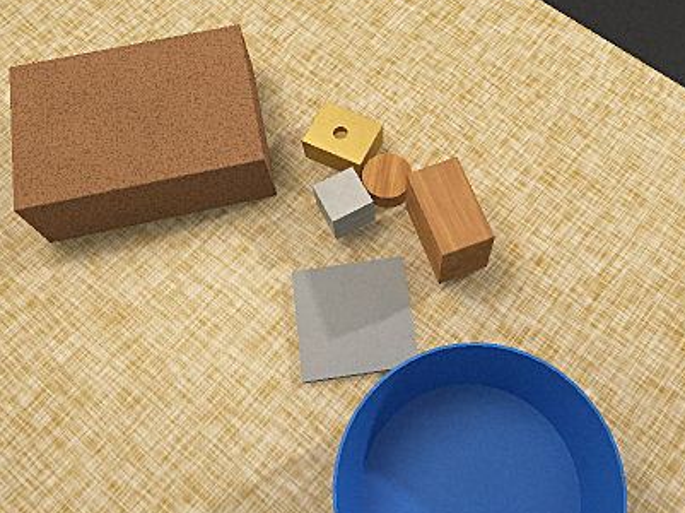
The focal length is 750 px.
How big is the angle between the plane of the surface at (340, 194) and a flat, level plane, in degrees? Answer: 0
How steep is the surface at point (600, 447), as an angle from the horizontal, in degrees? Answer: 81
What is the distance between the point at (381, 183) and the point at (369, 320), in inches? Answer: 5
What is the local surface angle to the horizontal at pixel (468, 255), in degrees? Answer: 89
